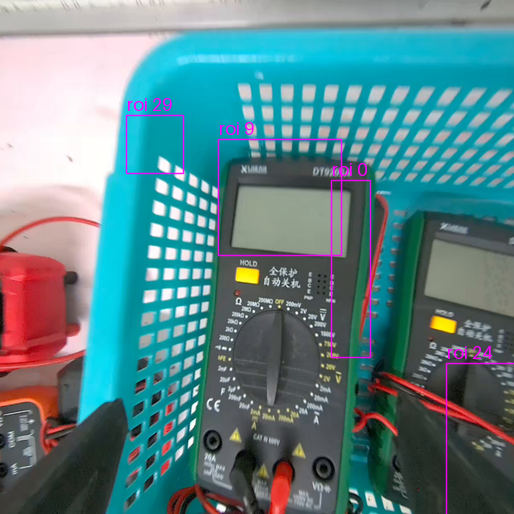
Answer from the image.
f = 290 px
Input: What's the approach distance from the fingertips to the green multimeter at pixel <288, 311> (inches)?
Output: 2.3
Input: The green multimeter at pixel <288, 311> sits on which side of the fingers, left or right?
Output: right
